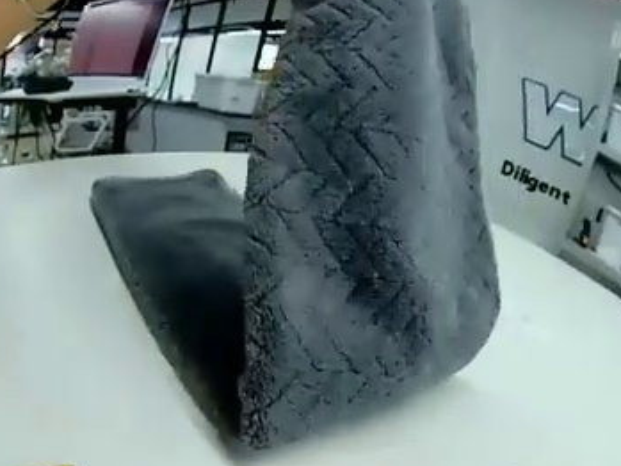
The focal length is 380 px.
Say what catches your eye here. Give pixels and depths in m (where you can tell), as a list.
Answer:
- white table (13, 379): 0.141 m
- grey towel (351, 219)

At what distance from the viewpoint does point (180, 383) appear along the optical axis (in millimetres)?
179

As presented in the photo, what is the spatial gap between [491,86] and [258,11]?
314.7cm

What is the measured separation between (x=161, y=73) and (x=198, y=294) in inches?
249.70

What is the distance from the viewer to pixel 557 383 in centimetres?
27.1

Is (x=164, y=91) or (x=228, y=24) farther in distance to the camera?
(x=164, y=91)

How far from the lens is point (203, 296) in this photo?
22.8cm

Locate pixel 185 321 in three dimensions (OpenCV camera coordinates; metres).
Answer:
(-0.074, 0.051, 0.210)

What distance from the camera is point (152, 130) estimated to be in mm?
2709

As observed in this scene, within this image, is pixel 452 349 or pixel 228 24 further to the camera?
pixel 228 24

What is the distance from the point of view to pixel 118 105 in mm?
774

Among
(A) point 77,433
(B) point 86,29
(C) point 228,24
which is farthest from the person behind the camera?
(C) point 228,24

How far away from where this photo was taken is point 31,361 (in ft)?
0.518

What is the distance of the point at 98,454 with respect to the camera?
0.123m

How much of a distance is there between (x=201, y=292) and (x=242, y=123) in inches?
84.93

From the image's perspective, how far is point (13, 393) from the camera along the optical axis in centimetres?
13.3

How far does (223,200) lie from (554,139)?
2.498 meters

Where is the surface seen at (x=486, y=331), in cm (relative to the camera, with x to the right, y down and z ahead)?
(11.3, 5.8, 21.5)
